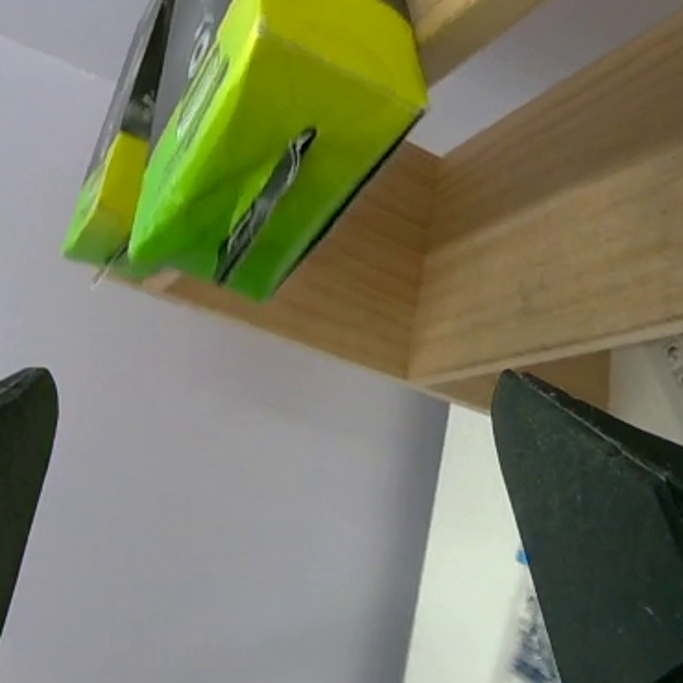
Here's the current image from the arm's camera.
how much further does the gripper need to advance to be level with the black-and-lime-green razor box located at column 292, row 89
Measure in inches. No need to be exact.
approx. 3 inches

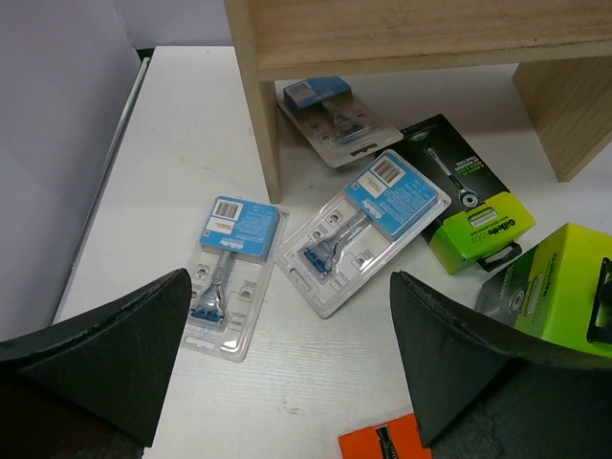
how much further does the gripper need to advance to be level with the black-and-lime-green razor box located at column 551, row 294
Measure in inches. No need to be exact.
approx. 2 inches

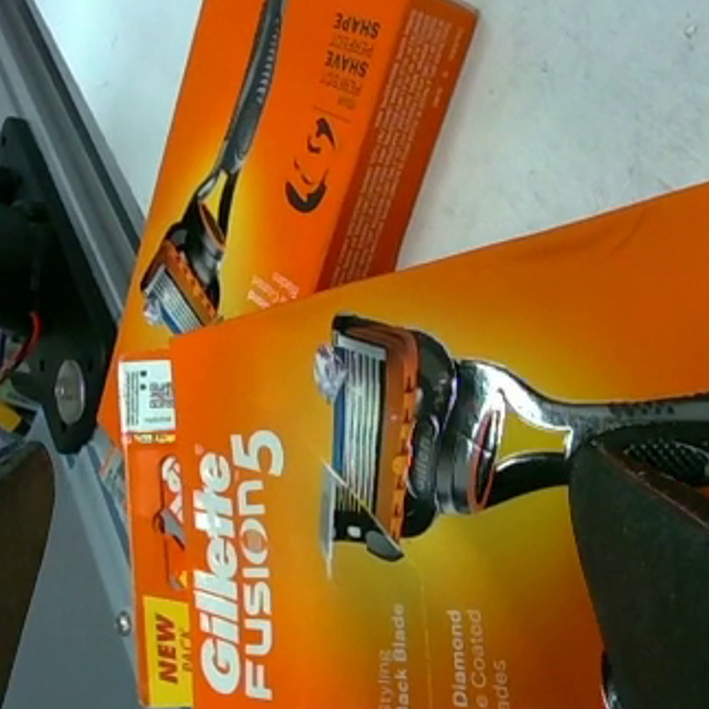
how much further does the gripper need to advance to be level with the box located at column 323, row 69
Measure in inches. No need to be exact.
approx. 5 inches

